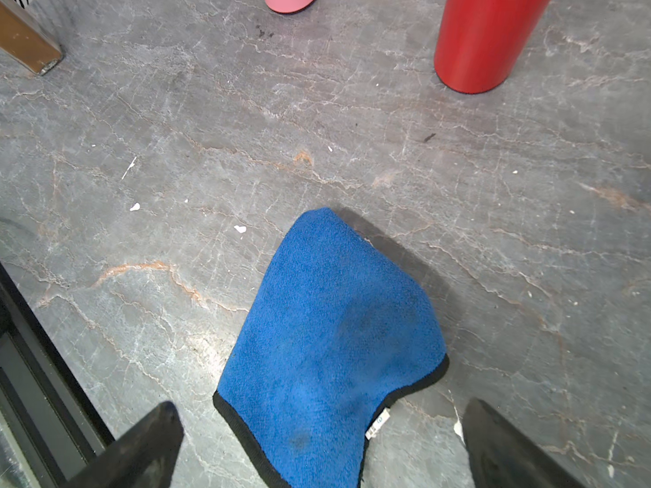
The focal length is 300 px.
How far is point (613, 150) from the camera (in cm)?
22.2
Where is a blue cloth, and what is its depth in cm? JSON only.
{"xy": [331, 341], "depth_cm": 19.3}
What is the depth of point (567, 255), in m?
0.211
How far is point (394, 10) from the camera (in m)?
0.289
